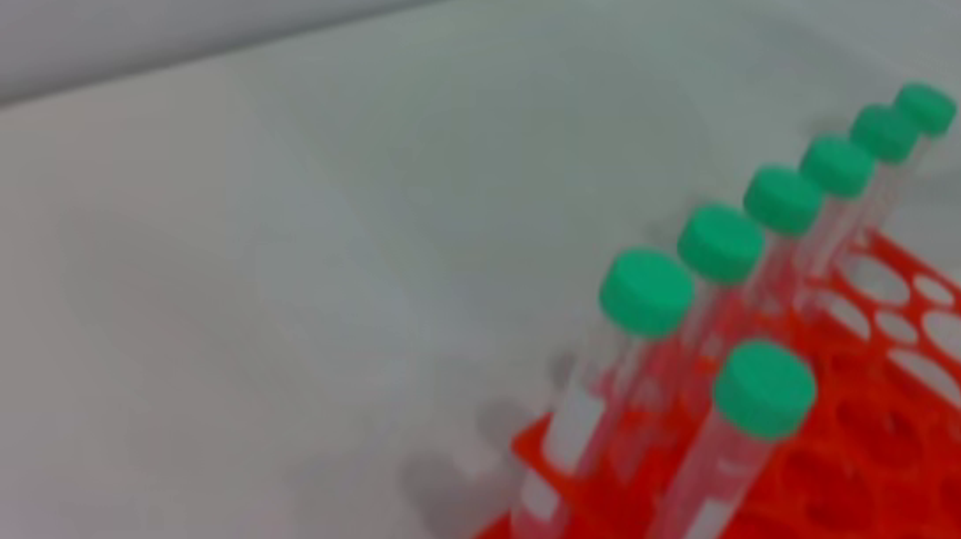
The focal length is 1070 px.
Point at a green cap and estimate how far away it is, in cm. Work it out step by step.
Pixel: (766, 388)
Edges: (724, 370), (809, 413)
Span in pixels = sqrt((809 - 724)^2 + (413 - 370)^2) = 95 px
Physical span ≈ 2.0 cm
Distance = focal length * physical span / span in pixels = 1070 * 2.0 / 95 = 22.5 cm
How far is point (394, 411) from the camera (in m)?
0.341
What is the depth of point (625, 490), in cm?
27.9
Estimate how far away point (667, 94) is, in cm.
57.2
